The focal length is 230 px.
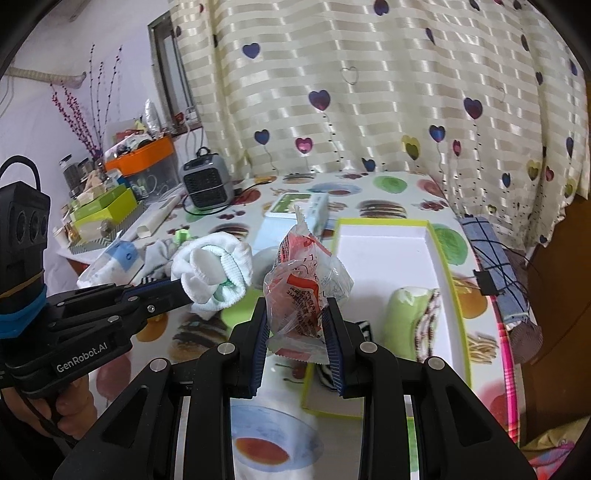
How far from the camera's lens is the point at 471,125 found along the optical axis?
42.7 centimetres

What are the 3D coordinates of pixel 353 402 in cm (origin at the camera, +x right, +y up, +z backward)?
(5.5, -14.3, -17.0)

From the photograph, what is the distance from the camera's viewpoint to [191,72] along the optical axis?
46.9cm

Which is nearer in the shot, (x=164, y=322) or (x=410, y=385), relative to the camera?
(x=410, y=385)

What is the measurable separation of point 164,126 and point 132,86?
284 mm

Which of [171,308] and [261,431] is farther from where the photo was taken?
[261,431]

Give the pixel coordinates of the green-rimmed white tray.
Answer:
(392, 255)

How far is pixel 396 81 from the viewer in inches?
16.77

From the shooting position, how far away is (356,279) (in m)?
0.291

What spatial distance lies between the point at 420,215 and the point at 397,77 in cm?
37.9

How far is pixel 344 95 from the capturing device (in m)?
0.487

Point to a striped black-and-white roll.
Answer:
(364, 329)

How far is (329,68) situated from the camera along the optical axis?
1.458 feet

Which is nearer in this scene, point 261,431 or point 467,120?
point 261,431

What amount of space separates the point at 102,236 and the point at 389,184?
81.0cm

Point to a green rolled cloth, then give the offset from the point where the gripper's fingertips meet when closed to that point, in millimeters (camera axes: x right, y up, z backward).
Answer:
(410, 318), offset (115, -34, -69)

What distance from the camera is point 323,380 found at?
0.181 m

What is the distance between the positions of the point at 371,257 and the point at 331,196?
0.223 m

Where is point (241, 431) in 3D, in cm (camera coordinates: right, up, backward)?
(-5.1, -17.6, -16.0)

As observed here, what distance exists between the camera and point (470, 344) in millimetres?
180

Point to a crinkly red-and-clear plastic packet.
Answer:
[303,292]
